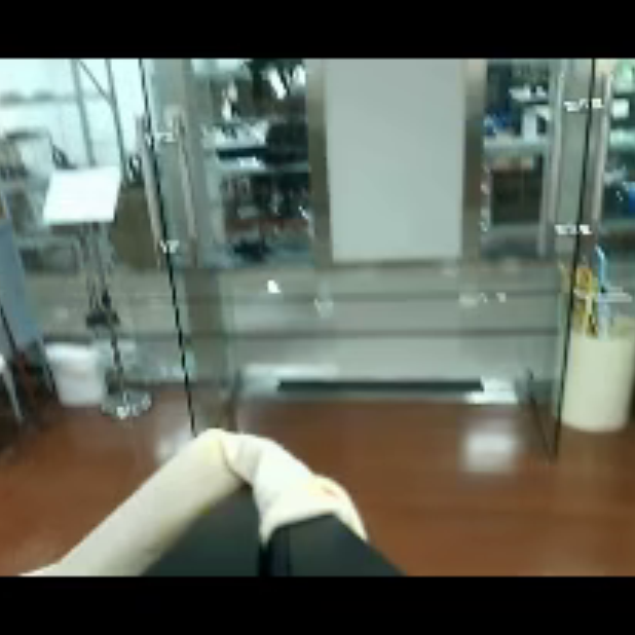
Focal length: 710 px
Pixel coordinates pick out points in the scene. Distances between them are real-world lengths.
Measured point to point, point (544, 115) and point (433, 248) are 27.8 in apart.
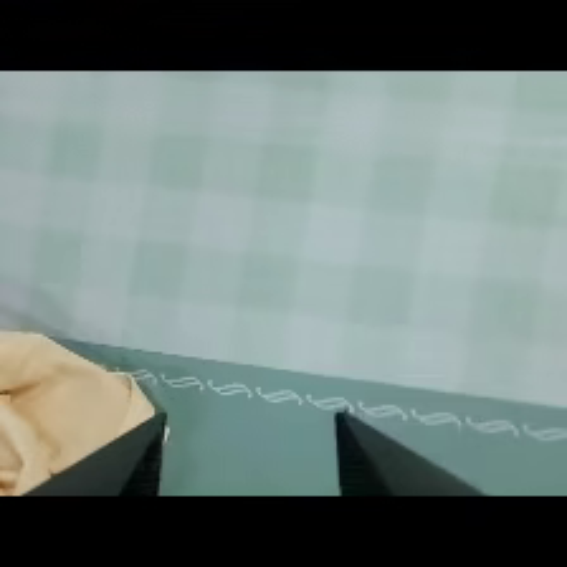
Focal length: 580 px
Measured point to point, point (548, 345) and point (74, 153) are 14.0 in apart.
